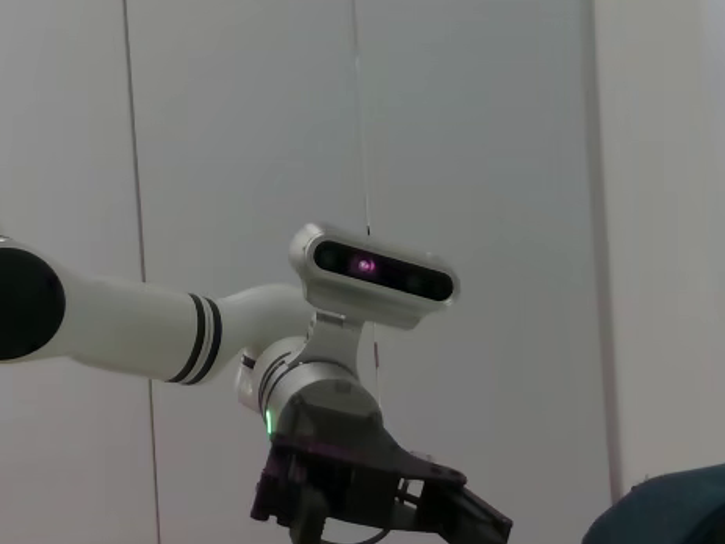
The photo places pixel (451, 406) at a depth of 1.45 metres.
The photo places pixel (155, 72) at a depth of 1.48 metres.
The segment joining pixel (462, 339) and pixel (573, 99) has a length of 0.40 metres.
Relative to the camera, pixel (628, 419) sits at a depth of 1.37 metres.
From the viewpoint of this photo, pixel (462, 339) is 1.45 metres away.
Pixel (628, 419) and pixel (520, 279) are 0.26 metres apart.
Pixel (155, 72) and pixel (451, 406) are 0.69 metres apart.
From the look of it, pixel (520, 279) is 1.44 metres from the camera.
